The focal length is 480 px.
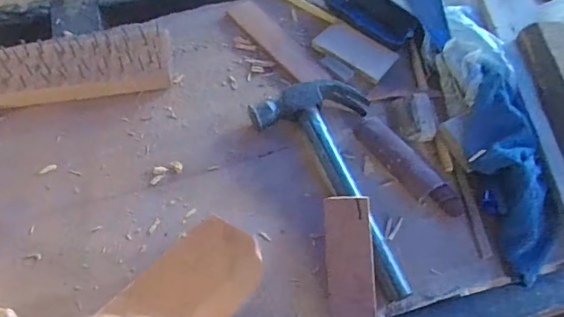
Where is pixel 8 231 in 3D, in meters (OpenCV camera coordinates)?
(-0.256, 0.068, 0.453)

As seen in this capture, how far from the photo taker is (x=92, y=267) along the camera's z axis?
0.440m

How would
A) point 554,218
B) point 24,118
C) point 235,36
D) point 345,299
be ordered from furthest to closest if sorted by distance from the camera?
point 235,36 > point 24,118 > point 554,218 > point 345,299

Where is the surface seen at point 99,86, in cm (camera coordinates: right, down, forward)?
(-19.6, -7.7, 52.0)

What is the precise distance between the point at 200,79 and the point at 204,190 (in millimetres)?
142

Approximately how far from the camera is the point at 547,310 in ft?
1.462

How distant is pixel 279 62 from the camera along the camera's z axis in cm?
56.2

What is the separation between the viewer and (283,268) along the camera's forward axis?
0.443 meters

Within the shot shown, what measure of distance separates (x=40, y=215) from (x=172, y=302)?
190mm

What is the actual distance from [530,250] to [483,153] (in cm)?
9.7

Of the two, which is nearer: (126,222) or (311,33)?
(126,222)

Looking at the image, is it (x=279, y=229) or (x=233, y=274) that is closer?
(x=233, y=274)

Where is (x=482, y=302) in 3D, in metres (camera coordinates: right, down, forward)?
(0.183, 0.131, 0.441)

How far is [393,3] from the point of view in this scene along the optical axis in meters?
0.585

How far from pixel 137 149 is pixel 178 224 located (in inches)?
3.78

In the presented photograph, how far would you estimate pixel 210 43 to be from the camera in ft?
1.885

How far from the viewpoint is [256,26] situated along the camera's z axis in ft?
1.920

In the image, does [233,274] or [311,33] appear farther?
[311,33]

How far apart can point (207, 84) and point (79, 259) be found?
228 millimetres

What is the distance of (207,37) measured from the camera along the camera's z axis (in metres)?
0.578

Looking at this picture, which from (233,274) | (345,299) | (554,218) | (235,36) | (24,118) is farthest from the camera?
(235,36)

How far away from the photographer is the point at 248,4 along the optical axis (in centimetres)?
60.7

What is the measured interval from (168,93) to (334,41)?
202mm
